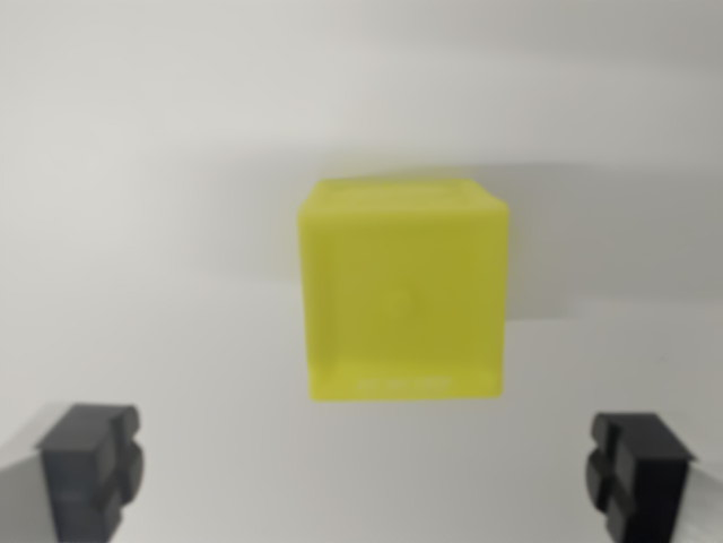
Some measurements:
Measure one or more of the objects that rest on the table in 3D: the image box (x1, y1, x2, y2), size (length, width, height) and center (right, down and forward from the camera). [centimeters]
- yellow cube: [298, 179, 508, 400]; [5.6, 5.4, 5.4]; [1.2, 0.2, 18.0] cm

